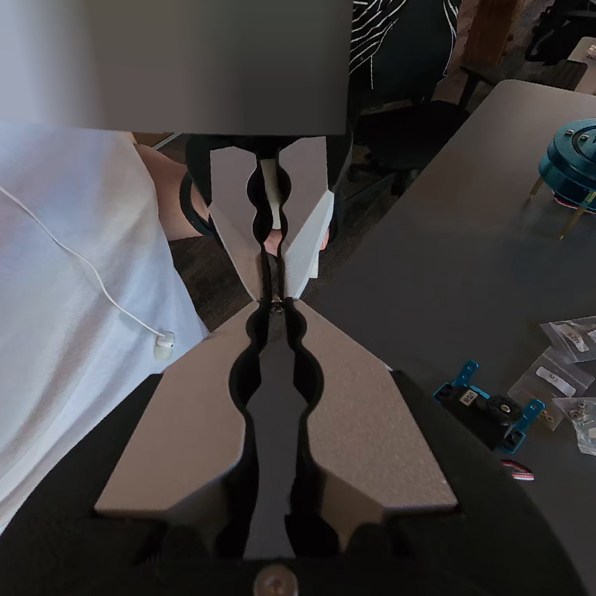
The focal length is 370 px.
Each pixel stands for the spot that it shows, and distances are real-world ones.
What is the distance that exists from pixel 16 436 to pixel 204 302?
1508 mm

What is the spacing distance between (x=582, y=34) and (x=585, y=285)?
9.266ft

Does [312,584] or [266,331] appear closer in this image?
[312,584]

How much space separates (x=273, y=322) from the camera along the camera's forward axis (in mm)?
353

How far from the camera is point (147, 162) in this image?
354mm

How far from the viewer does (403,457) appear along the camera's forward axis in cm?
7.1

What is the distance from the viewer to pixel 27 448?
0.669ft

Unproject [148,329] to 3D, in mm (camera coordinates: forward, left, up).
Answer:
(261, 110, -25)

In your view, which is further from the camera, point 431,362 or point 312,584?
point 431,362

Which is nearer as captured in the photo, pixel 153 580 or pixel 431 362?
pixel 153 580

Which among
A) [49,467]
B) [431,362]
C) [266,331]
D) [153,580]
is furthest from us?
[431,362]

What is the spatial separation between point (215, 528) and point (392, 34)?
2009 mm

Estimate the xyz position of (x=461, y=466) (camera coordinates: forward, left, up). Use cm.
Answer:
(7.0, -3.1, -3.3)

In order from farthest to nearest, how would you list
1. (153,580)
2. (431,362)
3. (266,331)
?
1. (431,362)
2. (266,331)
3. (153,580)

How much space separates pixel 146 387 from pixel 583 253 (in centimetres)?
45.9

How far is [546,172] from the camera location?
1.318 ft

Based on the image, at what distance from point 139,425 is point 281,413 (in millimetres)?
219

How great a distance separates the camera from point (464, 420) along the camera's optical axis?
241mm

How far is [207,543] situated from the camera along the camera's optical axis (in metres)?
0.070

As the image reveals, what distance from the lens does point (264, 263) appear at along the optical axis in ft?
0.532

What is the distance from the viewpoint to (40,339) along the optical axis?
211 mm

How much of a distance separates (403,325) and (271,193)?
0.598 ft

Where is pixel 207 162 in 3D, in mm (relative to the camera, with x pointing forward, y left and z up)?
(200, 49, 70)
